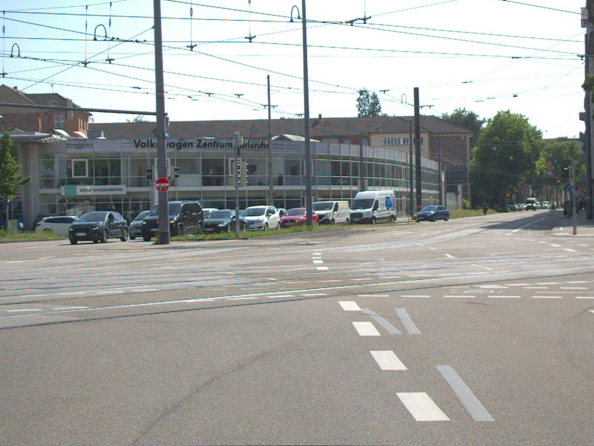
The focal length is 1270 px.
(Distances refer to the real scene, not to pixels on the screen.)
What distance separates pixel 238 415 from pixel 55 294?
12915 millimetres

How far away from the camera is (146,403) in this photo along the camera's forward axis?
1019 cm

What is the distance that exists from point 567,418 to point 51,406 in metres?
4.03

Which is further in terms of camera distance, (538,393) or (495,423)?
(538,393)

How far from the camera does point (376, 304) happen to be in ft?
62.3

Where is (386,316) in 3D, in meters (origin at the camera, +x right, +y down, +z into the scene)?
(1.21, 1.26, 17.22)

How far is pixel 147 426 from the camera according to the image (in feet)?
30.3

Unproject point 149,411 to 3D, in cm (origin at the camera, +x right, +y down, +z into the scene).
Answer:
(-114, 145, 981)

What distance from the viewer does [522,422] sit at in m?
9.44

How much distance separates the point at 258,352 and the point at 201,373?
1.61m

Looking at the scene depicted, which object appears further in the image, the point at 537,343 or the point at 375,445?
the point at 537,343

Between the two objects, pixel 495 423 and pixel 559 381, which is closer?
pixel 495 423

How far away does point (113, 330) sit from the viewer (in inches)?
618

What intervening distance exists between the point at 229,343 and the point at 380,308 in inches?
172

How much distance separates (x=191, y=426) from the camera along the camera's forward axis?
917cm

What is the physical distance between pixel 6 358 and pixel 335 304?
6945mm

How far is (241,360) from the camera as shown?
13.0m

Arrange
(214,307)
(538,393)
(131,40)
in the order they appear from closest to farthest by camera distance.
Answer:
(538,393) → (214,307) → (131,40)

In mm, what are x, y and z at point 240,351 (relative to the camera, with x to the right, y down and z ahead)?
(-615, 1379, 13827)

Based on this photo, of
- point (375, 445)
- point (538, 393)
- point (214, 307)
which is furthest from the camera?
point (214, 307)

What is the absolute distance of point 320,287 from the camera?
22841mm

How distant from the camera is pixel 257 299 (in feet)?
66.2

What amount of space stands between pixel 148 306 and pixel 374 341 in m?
5.40
